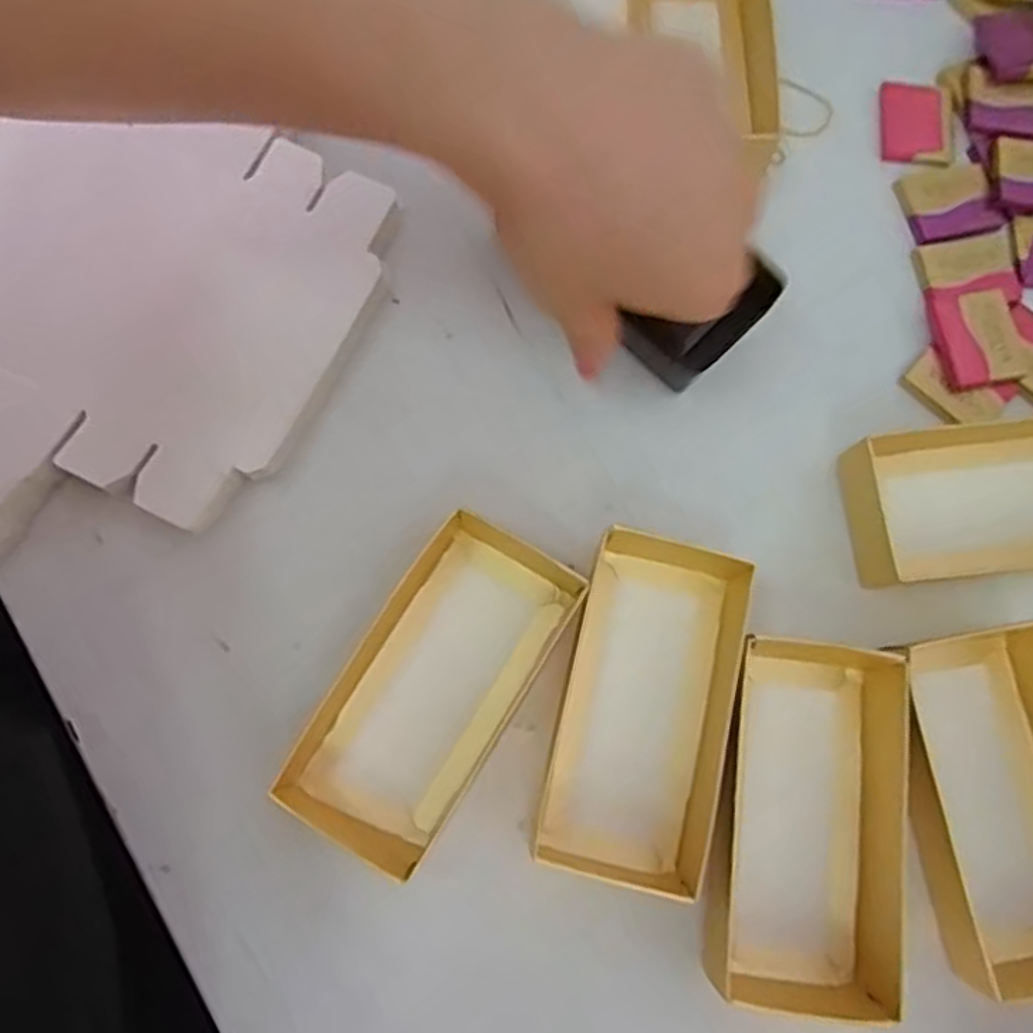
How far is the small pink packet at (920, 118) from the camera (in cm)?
36.1
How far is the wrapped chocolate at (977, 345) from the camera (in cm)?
33.2
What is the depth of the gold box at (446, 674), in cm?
28.9
